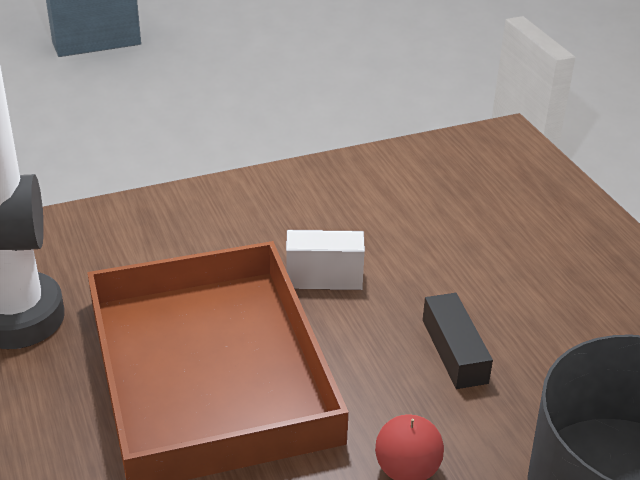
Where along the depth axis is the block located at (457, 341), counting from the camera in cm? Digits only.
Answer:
108.5
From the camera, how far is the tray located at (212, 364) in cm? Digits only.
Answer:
109.5
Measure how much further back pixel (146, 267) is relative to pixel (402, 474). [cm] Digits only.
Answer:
21.6
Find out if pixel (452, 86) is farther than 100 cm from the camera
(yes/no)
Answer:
Yes.
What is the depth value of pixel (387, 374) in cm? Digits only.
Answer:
109.3
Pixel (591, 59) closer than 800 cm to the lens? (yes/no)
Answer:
Yes.
